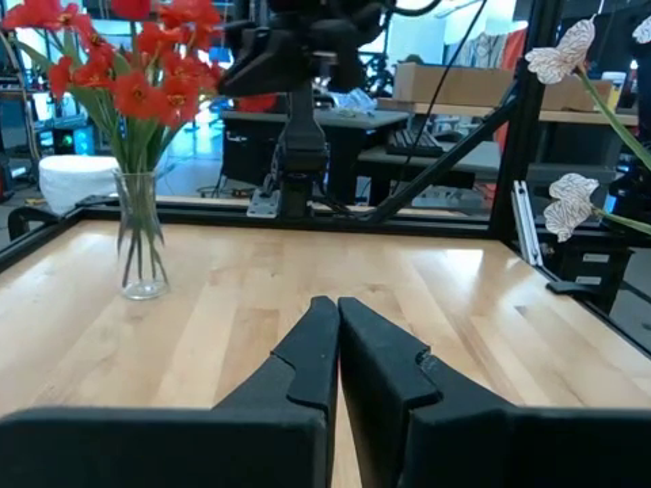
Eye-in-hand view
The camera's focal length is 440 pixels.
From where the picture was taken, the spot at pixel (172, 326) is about 44.1 centimetres away.
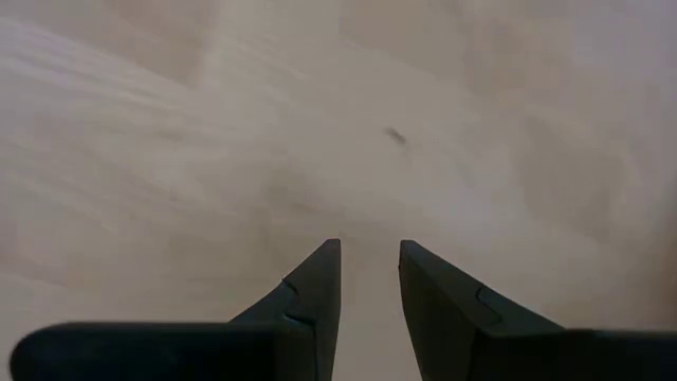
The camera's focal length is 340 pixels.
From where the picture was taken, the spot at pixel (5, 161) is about 13.5 centimetres away.
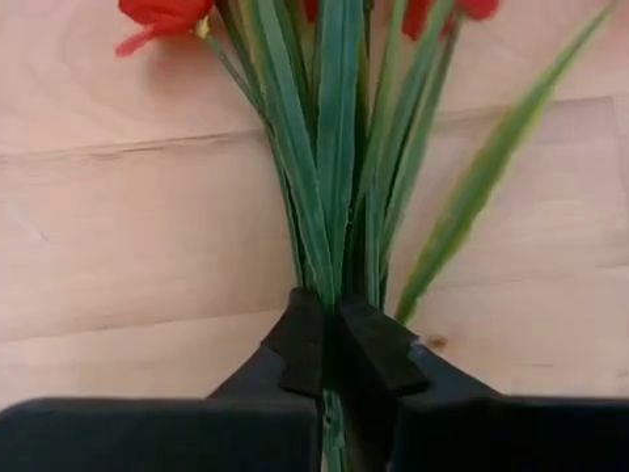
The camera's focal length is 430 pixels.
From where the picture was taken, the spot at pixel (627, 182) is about 10.9 centimetres away.
